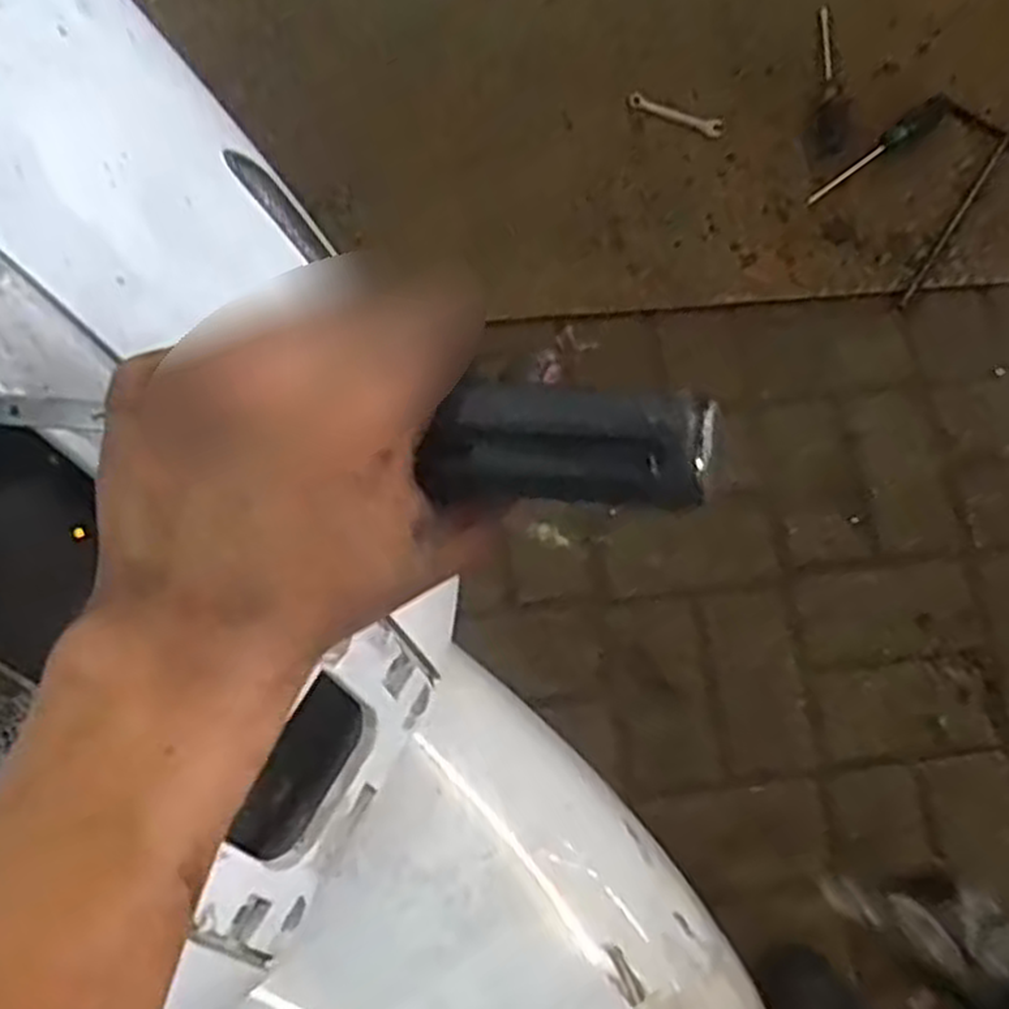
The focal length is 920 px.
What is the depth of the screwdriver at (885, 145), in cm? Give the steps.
Edge pixels: (807, 199), (947, 105)
Real size across the view ≈ 22.1 cm
Size in the image = √((947 − 807)² + (199 − 105)²) = 169 px
Distance = focal length × real size / size in the image = 920 × 22.1 / 169 = 120.3 cm
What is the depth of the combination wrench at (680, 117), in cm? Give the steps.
Edge pixels: (627, 100), (723, 131)
Real size across the view ≈ 13.2 cm
Size in the image = √((723 − 627)² + (131 − 100)²) = 101 px
Distance = focal length × real size / size in the image = 920 × 13.2 / 101 = 120.2 cm
